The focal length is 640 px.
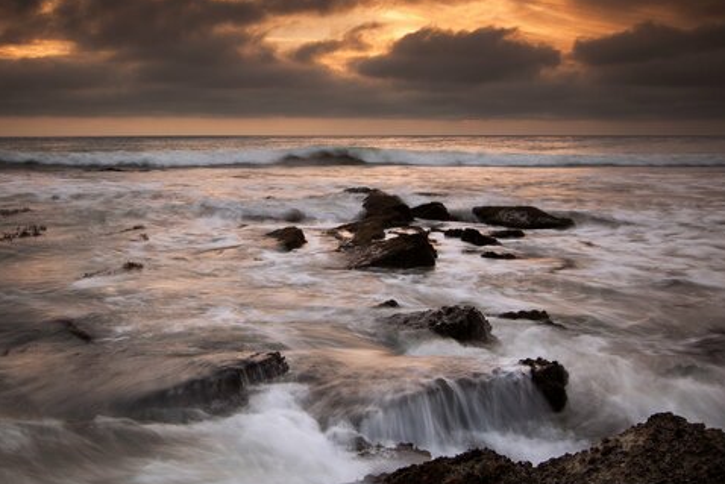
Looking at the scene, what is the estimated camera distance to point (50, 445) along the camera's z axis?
11.1 ft

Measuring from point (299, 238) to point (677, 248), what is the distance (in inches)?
223

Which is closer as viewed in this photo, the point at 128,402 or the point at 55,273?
the point at 128,402

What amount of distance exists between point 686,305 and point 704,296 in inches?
19.6

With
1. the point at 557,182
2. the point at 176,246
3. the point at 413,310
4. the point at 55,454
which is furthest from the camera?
the point at 557,182

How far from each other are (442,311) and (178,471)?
2479 mm

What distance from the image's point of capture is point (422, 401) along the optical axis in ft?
12.0

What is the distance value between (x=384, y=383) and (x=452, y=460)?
137 centimetres

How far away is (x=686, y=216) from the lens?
1317 centimetres

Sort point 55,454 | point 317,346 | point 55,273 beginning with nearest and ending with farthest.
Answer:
1. point 55,454
2. point 317,346
3. point 55,273

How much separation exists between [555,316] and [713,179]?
21.6 m

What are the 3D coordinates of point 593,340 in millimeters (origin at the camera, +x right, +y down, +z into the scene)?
(1893, 806, 5204)

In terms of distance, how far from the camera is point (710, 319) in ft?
19.1

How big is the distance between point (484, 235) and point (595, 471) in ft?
24.8

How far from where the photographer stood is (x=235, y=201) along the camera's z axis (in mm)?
14966

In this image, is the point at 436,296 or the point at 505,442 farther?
the point at 436,296

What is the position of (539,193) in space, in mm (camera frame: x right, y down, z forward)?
(5290, -1453, 18931)

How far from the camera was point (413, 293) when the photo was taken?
22.0 ft

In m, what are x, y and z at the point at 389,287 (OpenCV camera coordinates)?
(0.29, 0.49, 6.88)

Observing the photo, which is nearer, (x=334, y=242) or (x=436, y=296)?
(x=436, y=296)

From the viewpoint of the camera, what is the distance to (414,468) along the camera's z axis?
2.65m

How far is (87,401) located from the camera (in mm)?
3902

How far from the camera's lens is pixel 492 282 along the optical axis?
718 cm
